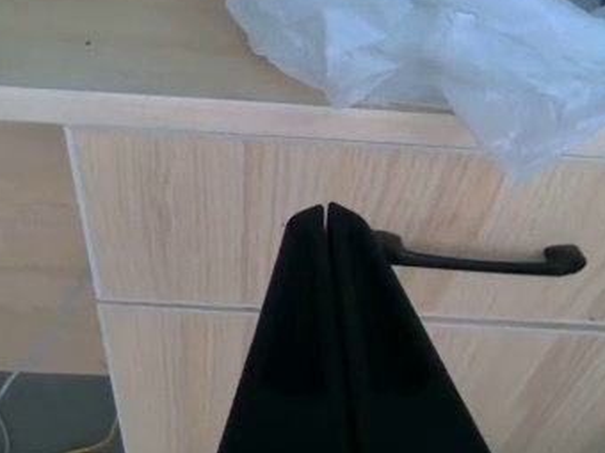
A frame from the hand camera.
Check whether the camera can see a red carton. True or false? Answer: False.
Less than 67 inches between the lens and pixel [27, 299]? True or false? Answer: True.
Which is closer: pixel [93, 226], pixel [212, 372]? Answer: Pixel [93, 226].
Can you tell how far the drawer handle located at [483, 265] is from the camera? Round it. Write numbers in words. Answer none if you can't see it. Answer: Thirteen inches.
